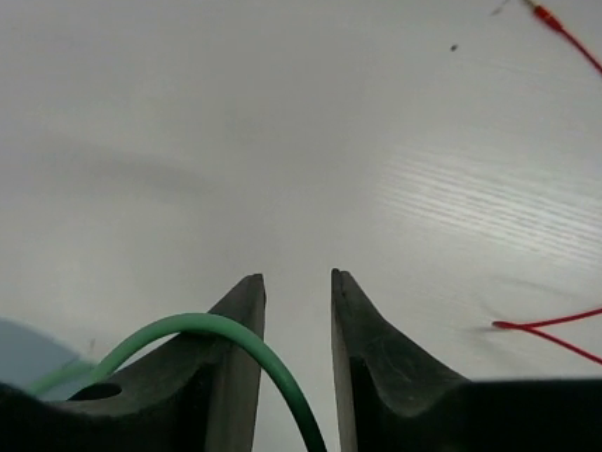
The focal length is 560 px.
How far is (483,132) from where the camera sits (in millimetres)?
384

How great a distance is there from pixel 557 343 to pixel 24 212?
38.6 cm

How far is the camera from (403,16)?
0.404 metres

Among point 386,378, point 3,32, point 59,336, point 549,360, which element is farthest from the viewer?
point 3,32

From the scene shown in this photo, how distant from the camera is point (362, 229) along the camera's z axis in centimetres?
38.4

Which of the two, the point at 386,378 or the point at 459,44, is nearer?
the point at 386,378

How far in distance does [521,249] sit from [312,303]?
5.75 inches

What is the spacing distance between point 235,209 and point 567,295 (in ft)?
0.764

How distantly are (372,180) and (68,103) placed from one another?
0.779 ft

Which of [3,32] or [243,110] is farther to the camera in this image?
[3,32]

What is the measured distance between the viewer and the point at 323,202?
390mm

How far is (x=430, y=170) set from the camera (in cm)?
38.5

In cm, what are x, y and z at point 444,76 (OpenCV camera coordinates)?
(10.3, -10.8, 39.4)

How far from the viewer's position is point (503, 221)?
37.4 centimetres

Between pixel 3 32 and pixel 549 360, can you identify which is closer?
pixel 549 360

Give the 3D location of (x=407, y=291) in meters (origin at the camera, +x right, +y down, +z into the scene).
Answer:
(0.072, 0.044, 0.374)

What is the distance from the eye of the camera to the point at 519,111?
0.384 metres

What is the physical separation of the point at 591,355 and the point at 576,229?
8.3cm

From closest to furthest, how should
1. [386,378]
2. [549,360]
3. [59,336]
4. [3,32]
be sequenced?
[386,378]
[549,360]
[59,336]
[3,32]

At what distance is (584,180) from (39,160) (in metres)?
0.392

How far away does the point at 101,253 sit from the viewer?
15.82 inches

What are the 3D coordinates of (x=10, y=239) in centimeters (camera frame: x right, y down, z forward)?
(-21.3, 1.0, 41.1)

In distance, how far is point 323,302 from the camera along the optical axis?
379 millimetres
